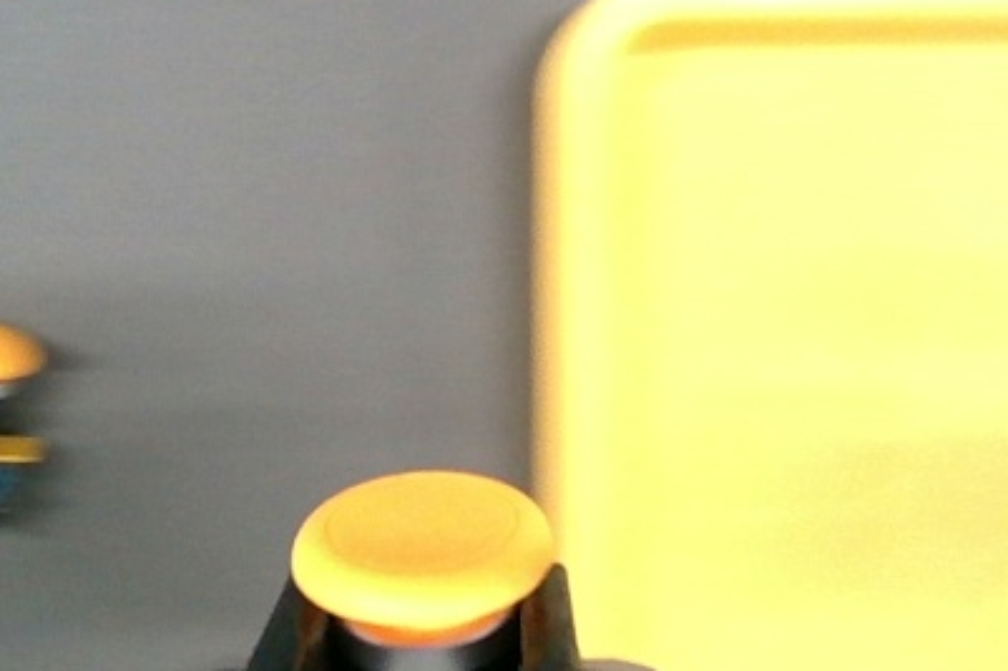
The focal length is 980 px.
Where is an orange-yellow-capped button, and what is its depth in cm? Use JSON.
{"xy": [418, 556], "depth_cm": 13.9}
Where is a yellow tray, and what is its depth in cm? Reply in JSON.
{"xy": [903, 242], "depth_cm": 35.2}
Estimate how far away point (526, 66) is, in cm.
33.3
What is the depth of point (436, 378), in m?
0.359
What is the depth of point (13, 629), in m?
0.377
